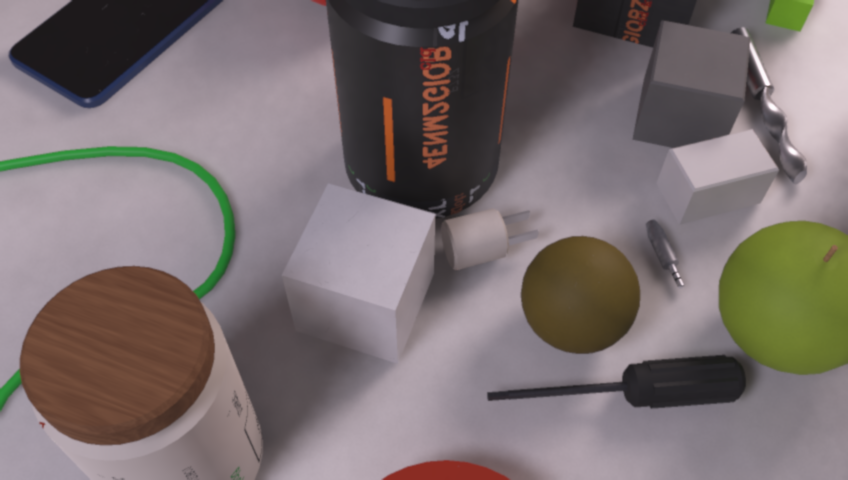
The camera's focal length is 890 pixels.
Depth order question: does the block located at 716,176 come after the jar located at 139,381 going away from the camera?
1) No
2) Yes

2)

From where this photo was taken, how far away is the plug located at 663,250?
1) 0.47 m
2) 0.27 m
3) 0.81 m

1)

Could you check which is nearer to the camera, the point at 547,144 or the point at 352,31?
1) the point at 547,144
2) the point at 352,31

2)

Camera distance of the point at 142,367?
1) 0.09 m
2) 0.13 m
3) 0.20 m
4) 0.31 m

4)

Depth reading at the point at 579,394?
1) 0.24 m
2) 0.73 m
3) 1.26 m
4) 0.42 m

4)

